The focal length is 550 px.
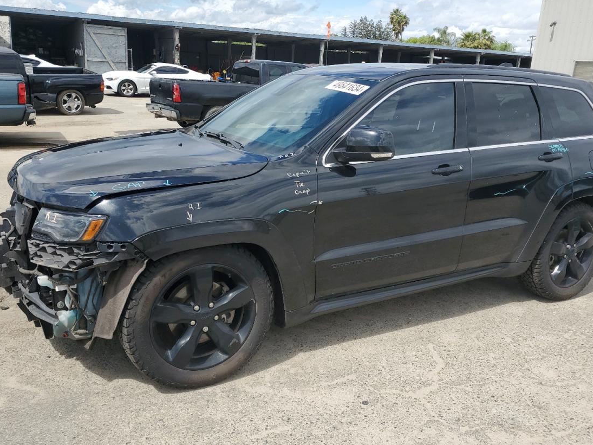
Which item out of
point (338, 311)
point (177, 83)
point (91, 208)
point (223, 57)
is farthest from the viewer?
point (223, 57)

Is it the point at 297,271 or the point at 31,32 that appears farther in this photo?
the point at 31,32

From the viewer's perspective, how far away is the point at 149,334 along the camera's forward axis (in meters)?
2.89

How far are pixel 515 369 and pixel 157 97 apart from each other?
11.4m

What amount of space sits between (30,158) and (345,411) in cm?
248

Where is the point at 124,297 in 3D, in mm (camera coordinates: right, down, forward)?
(-870, 382, 2785)

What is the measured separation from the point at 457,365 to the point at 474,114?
1.73 metres

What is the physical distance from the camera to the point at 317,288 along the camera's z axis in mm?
3367

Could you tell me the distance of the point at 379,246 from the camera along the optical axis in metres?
3.51

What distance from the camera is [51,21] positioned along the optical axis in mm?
32091

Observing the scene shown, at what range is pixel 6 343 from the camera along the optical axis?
3520 millimetres

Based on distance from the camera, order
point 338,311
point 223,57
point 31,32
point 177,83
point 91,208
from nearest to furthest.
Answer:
point 91,208
point 338,311
point 177,83
point 31,32
point 223,57

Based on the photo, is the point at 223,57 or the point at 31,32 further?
the point at 223,57

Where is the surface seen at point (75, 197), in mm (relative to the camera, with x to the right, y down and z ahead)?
(-1111, -128, 2775)

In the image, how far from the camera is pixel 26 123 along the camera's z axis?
11127 millimetres

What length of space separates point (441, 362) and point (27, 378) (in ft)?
8.27

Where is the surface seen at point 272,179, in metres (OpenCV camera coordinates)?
(-0.14, -0.25, 3.13)

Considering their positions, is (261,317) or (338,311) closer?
(261,317)

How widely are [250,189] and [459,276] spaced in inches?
72.1

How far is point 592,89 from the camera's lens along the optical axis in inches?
182

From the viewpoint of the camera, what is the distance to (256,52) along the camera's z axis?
44621mm

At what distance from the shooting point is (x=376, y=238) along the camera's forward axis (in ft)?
11.5

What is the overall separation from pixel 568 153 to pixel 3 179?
24.4 ft
